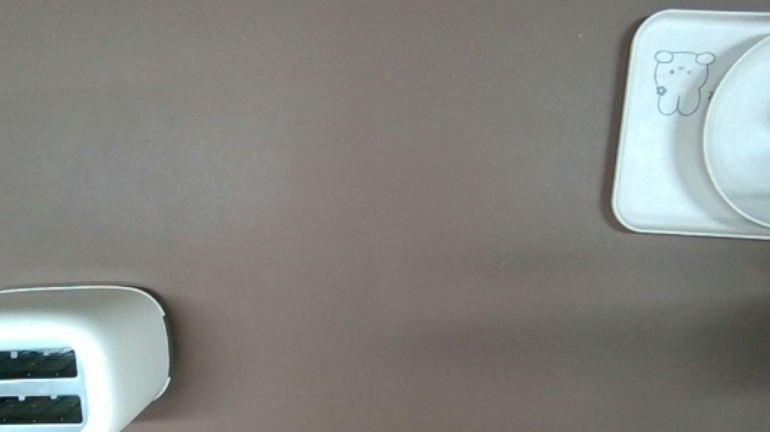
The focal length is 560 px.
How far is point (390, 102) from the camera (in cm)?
58.5
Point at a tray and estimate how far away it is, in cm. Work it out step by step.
Pixel: (664, 194)
Opposite edges: (693, 235), (702, 12)
Apparent span = sqrt((702 - 693)^2 + (235 - 12)^2) = 223 px
Actual span ≈ 22.4 cm
Depth = focal length * actual span / apparent span = 560 * 22.4 / 223 = 56.3 cm
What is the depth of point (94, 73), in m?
0.592
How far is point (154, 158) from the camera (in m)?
0.603
